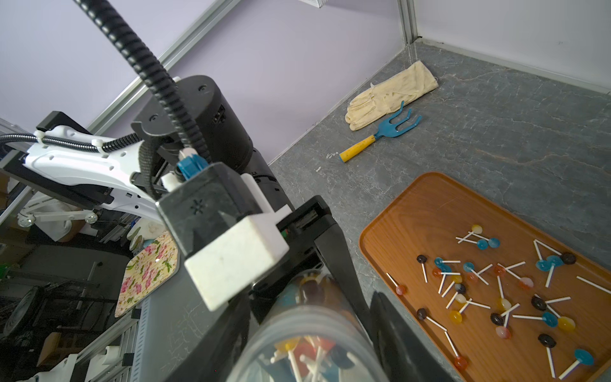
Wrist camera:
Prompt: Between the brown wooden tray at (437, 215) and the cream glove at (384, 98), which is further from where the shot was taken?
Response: the cream glove

